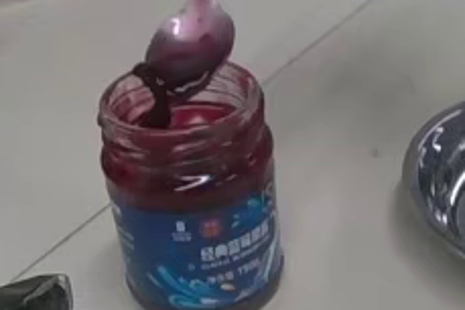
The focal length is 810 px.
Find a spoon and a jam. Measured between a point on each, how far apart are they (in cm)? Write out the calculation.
Spoon: at (191, 45), depth: about 25.5 cm
Jam: at (191, 183), depth: about 24.5 cm
Gap across the image: about 4.4 cm
Depth gap = 25.5 - 24.5 = 1.0 cm
Straight-line distance = sqrt(gap across the image^2 + depth gap^2) = sqrt(4.4^2 + 1.0^2) = 4.5 cm
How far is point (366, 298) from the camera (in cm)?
29.0
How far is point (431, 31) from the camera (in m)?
0.464
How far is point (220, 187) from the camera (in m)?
0.249
